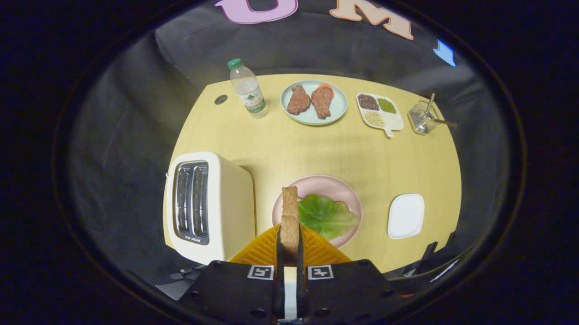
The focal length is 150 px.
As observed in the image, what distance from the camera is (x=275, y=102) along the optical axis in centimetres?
44.3

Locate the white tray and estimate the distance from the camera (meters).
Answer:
[405,215], 0.302 meters

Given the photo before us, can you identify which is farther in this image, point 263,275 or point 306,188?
point 306,188

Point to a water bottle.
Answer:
(247,90)

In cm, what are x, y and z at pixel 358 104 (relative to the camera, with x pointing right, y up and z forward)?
(21.4, 23.6, 40.6)

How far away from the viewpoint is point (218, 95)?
481 millimetres

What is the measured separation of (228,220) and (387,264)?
1.397 feet

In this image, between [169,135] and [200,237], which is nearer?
[200,237]

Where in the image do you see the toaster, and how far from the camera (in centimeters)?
(208, 205), 19.0 centimeters

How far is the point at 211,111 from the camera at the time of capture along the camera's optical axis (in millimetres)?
454

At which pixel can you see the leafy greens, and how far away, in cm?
(326, 215), 30.6 cm

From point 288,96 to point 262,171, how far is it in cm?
28.6

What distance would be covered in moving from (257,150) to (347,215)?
0.30 m

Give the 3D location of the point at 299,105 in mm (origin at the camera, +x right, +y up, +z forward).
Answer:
(20, 217, 407)

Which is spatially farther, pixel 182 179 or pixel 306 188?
pixel 306 188

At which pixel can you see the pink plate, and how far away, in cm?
(348,192), 32.6 cm

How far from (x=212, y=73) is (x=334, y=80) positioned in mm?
579

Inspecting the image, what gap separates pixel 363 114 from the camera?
1.294ft

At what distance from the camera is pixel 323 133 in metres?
0.40

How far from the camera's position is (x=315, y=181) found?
0.34 metres

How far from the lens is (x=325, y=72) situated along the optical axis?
1.764 feet

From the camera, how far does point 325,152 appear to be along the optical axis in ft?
1.25

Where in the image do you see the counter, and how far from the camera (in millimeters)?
(280, 149), 391 millimeters
